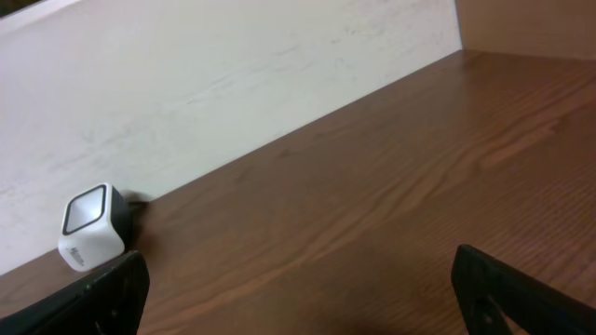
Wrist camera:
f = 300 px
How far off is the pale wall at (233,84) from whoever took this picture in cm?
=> 54.9
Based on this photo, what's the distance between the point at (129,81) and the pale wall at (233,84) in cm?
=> 17.2
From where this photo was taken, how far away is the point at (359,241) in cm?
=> 31.6
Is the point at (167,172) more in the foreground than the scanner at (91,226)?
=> No
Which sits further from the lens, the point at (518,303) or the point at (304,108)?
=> point at (304,108)
